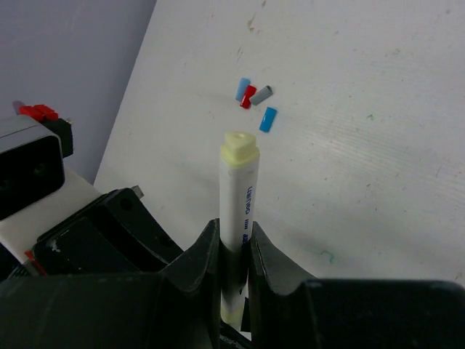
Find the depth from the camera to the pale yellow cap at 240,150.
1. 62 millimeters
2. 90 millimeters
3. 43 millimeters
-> 2
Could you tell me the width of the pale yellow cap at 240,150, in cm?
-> 1.2 centimeters
